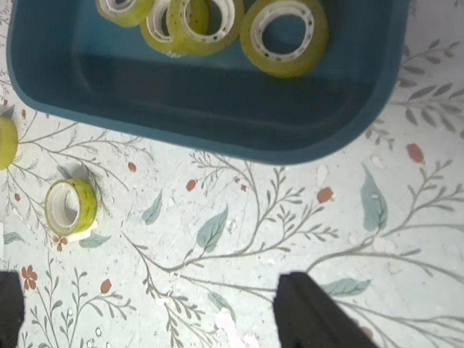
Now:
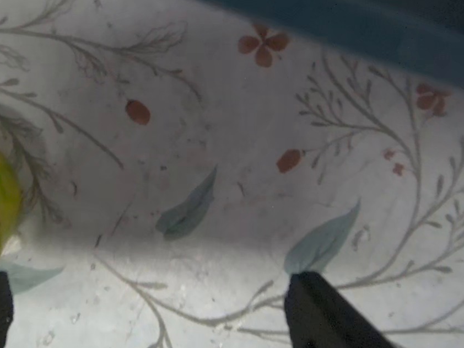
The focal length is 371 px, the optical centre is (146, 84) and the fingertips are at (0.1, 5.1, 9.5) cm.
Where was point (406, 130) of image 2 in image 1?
[243, 167]
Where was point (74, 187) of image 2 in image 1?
[113, 199]
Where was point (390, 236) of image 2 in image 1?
[247, 226]
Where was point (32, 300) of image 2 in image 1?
[101, 250]
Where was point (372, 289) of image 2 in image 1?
[244, 258]
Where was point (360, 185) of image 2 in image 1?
[225, 197]
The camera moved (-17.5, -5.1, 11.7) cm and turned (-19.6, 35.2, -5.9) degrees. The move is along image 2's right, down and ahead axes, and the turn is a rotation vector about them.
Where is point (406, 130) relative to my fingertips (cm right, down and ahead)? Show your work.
In image 1: (243, 167)
Lens distortion: small
With the camera's turn undone = (243, 167) rotated by (19.6, -35.2, 5.9) degrees = (3, 32)
Shift in x = 3 - 406 = -403 px
Pixels from centre = 3 - 146 = -143 px
Depth = (focal length * move right - pixels from centre * move ahead) / shift = (371 * (-17.5) - (-143) * 11.7) / (-403) = (-6492.5 - (-1673.1)) / (-403) = -4819.4 / (-403) = 12.0 cm
Right of the camera = (x - centre x) * depth / focal length = (406 - 146) * 12.0 / 371 = 8.4 cm
Down from the camera = (y - centre y) * depth / focal length = (130 - 84) * 12.0 / 371 = 1.5 cm
Offset = (right, down, depth) - fingertips = (8.4, 1.5, 12.0) - (0.1, 5.1, 9.5) = (8.3, -3.6, 2.5) cm
Would closing now pinch that exact spot? no
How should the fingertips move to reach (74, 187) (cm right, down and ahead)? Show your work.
In image 1: (113, 199)
Lens distortion: small
With the camera's turn undone = (113, 199) rotated by (19.6, -35.2, 5.9) degrees = (-170, 60)
Shift in x = -170 - 74 = -244 px
Pixels from centre = -170 - 146 = -316 px
Depth = (focal length * move right - pixels from centre * move ahead) / shift = (371 * (-17.5) - (-316) * 11.7) / (-244) = (-6492.5 - (-3697.2)) / (-244) = -2795.3 / (-244) = 11.5 cm
Right of the camera ~ -2.2 cm
Down from the camera ~ 2.9 cm
Offset = (right, down, depth) - fingertips = (-2.2, 2.9, 11.5) - (0.1, 5.1, 9.5) = (-2.3, -2.2, 2.0) cm
Would closing now pinch that exact spot? no
